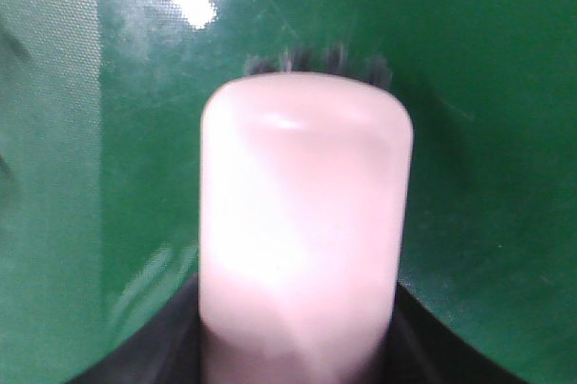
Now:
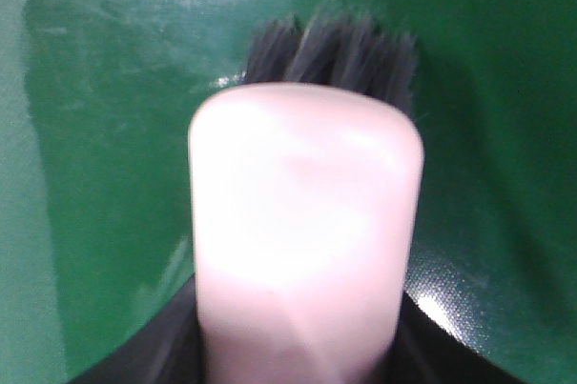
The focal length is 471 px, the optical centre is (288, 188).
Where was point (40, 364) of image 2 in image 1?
[75, 251]
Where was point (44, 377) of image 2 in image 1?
[77, 267]
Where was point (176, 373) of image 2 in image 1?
on the gripper
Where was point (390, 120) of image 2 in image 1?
moved
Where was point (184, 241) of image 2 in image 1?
hidden
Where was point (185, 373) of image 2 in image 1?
on the gripper
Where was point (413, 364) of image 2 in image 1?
on the gripper
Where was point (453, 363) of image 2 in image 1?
on the gripper
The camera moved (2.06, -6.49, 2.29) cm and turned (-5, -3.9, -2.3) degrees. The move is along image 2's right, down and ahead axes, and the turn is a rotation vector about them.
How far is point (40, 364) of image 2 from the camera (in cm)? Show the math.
In image 1: (75, 251)
Lens distortion: small
Without the rotation = (75, 251) rotated by (5, 3.9, 2.3) degrees = (112, 201)
Parallax in y = 201 - 364 = -163 px
Pixels from centre = 201 - 188 = 13 px
Depth = (focal length * move down - pixels from centre * move ahead) / parallax = (471 * (-6.49) - 13 * 2.29) / (-163) = (-3056.79 - 29.77) / (-163) = -3086.56 / (-163) = 18.9 cm
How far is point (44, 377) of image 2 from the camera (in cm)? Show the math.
In image 1: (77, 267)
Lens distortion: small
Without the rotation = (77, 267) rotated by (5, 3.9, 2.3) degrees = (114, 216)
Parallax in y = 216 - 377 = -161 px
Pixels from centre = 216 - 188 = 28 px
Depth = (focal length * move down - pixels from centre * move ahead) / parallax = (471 * (-6.49) - 28 * 2.29) / (-161) = (-3056.79 - 64.12) / (-161) = -3120.91 / (-161) = 19.4 cm
